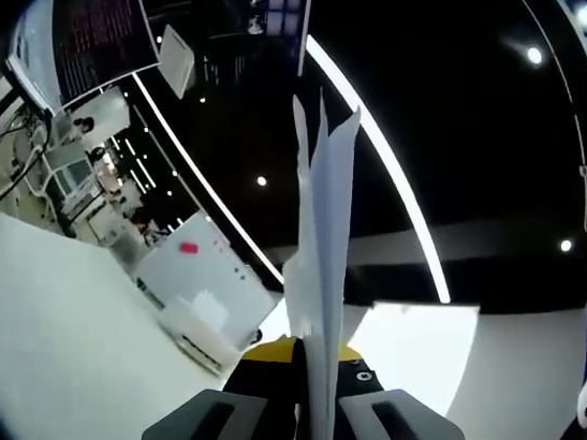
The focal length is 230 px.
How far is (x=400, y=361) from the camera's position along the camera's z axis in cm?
214.1

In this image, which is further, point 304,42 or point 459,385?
point 459,385

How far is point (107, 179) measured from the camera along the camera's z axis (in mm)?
2597

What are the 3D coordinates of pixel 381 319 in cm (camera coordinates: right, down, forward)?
(133.3, 148.5, 299.6)

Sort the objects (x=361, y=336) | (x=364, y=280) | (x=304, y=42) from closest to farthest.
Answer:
(x=304, y=42) → (x=361, y=336) → (x=364, y=280)

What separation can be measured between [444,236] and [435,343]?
4.362 ft

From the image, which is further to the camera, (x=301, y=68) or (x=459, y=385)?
(x=459, y=385)

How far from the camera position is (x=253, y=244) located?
181.48 inches

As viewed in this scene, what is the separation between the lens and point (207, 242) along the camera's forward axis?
1.382m

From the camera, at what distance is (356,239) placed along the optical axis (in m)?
2.950

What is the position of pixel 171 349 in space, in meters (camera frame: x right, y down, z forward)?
(-0.398, 0.408, 0.561)

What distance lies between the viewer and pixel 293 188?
3.146 m

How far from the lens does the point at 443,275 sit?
1.979m

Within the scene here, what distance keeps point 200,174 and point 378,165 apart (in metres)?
3.432

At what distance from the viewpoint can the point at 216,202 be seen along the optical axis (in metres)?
4.462

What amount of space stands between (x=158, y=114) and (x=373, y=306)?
5.585 meters

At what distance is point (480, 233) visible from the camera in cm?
178.1

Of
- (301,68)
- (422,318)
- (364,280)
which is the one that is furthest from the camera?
(364,280)

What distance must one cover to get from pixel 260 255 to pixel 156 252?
3618 mm

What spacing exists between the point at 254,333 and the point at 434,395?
6.584ft

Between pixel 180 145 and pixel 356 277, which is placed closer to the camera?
pixel 356 277

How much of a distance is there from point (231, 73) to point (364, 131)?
1.834 metres

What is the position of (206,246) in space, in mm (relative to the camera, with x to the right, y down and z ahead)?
(-558, 164, 1370)
